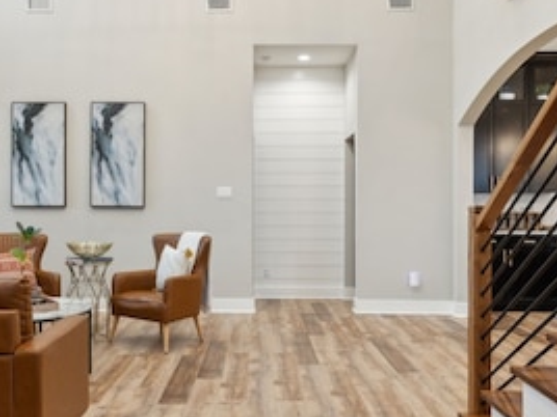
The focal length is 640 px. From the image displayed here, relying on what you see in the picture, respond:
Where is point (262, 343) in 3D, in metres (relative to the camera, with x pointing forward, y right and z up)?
(5.42, -0.15, -1.14)

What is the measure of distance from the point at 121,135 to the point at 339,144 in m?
2.82

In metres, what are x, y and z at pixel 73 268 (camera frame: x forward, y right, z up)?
(5.99, -1.97, -0.58)

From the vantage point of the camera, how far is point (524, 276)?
22.4 ft

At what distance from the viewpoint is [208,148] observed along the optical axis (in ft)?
22.9

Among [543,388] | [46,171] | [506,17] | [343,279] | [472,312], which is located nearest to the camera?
[543,388]

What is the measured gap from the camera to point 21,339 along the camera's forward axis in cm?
243

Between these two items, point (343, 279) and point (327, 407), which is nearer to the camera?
point (327, 407)

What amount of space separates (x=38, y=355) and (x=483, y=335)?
1911 millimetres

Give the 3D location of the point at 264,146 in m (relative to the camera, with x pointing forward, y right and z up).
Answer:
(8.21, -0.20, 0.79)

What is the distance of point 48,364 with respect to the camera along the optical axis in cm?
244

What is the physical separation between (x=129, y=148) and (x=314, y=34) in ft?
7.81

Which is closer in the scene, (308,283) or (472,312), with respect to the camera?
(472,312)

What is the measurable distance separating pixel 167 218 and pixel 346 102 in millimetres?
2741

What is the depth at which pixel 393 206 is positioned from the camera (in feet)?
23.4

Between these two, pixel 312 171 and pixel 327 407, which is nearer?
pixel 327 407

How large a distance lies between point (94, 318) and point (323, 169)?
3756mm

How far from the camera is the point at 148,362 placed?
15.3 feet

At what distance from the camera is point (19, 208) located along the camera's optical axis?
6873mm

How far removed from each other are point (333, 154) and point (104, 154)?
9.57 ft

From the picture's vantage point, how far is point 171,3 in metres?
6.99

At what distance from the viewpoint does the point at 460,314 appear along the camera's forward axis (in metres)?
6.97

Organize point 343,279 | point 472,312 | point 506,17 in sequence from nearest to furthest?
point 472,312, point 506,17, point 343,279
